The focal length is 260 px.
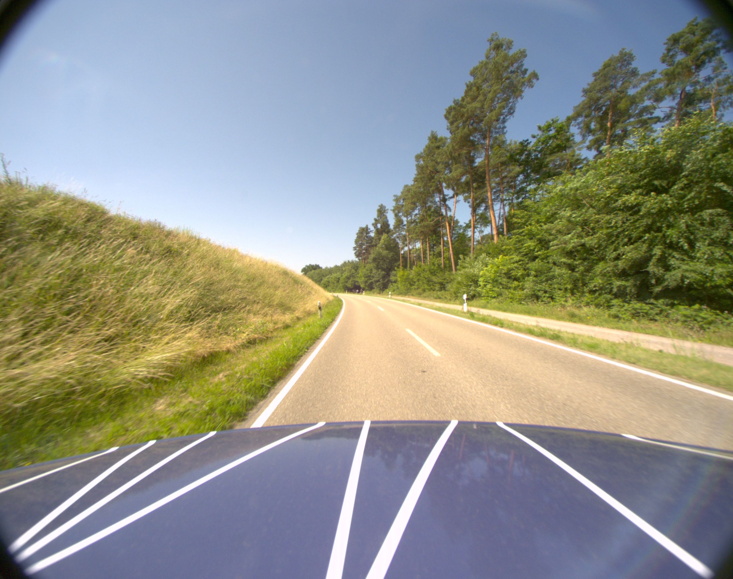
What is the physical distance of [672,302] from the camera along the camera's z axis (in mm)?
11682

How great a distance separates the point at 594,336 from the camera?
10116mm

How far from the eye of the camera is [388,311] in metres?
19.0

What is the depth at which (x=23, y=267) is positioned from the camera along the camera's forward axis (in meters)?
5.01

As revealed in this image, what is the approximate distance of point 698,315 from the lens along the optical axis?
9493mm

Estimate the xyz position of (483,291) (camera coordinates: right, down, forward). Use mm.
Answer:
(11645, -78, 25892)

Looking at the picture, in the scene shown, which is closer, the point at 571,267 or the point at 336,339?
the point at 336,339

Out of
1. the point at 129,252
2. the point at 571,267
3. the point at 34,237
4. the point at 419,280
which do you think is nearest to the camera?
the point at 34,237

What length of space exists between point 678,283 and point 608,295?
10.5 feet

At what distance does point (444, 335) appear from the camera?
29.3 feet

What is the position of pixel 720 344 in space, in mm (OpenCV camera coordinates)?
(11025, 1626, 8061)

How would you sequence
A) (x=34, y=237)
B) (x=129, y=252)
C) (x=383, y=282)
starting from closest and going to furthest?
(x=34, y=237) → (x=129, y=252) → (x=383, y=282)

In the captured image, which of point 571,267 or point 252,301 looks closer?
point 252,301

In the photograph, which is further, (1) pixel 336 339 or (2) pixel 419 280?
(2) pixel 419 280

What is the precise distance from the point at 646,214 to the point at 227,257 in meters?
20.8

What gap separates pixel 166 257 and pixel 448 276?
37.1 metres

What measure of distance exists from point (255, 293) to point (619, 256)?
59.3 feet

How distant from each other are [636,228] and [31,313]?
764 inches

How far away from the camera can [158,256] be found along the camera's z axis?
32.7 ft

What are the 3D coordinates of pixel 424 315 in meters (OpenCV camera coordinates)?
(3.34, 1.37, 15.23)

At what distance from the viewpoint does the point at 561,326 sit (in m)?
13.1

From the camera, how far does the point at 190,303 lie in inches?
277

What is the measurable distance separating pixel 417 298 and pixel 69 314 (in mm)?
44645
